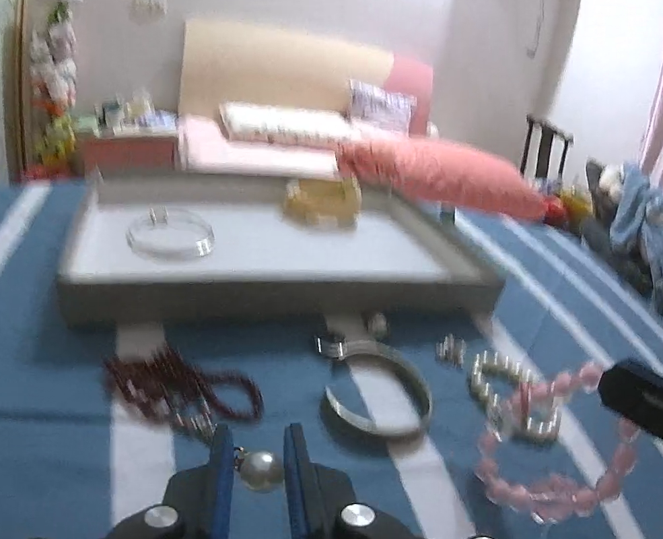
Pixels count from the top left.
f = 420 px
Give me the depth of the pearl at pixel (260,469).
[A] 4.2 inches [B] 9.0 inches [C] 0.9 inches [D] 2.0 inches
[A]
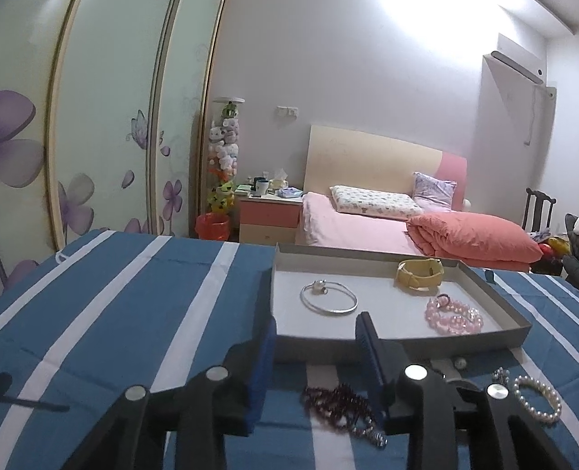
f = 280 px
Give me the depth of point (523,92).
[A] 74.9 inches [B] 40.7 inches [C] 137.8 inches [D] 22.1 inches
[A]
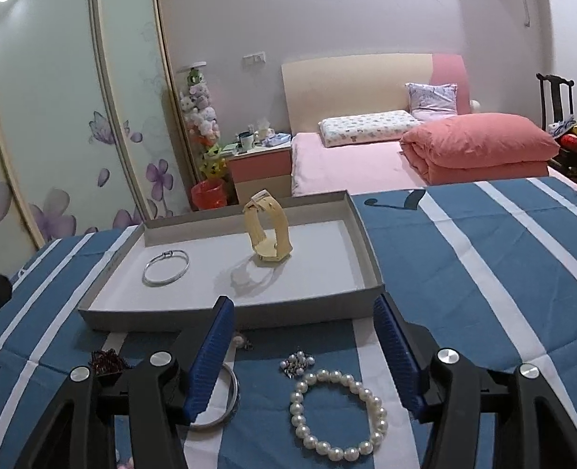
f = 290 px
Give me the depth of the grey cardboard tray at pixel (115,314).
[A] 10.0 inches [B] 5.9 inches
[A]
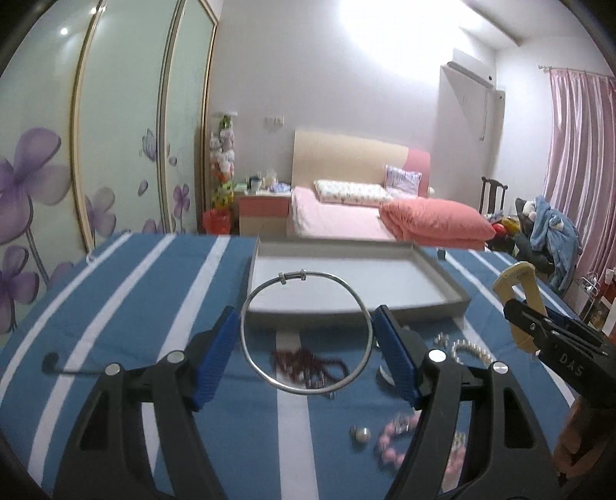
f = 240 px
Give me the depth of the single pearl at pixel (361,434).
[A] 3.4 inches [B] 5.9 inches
[B]
